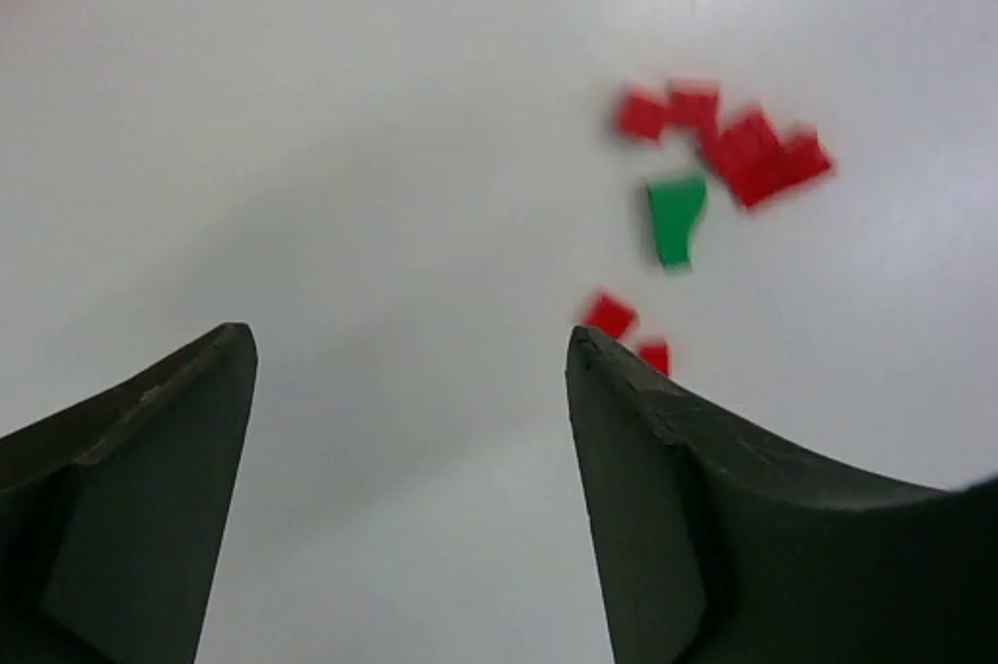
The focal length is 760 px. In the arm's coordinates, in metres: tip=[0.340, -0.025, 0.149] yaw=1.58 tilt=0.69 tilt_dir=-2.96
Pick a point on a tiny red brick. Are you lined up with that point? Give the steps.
Tiny red brick: at (639, 115)
Going straight down, the gripper lands at: (477, 223)
Gap right in the image ≈ 0.057 m
Gap up in the image ≈ 0.039 m
Image right, in the arm's axes = (cos(yaw), sin(yaw)) = (cos(1.58), sin(1.58)) = (-0.009, 1.000)
Image up, in the arm's axes = (-sin(yaw), cos(yaw)) = (-1.000, -0.009)
Move = gap right × image right + gap up × image up = 0.057 × (-0.009, 1.000) + 0.039 × (-1.000, -0.009) = (-0.040, 0.057) m
Target = tip + move = (0.340, -0.025) + (-0.040, 0.057) = (0.300, 0.032) m
Distance to move = √((-0.040)² + 0.057²) = 0.070 m
Lined up (within 0.02 m)? 0.070 ≥ 0.02, so no
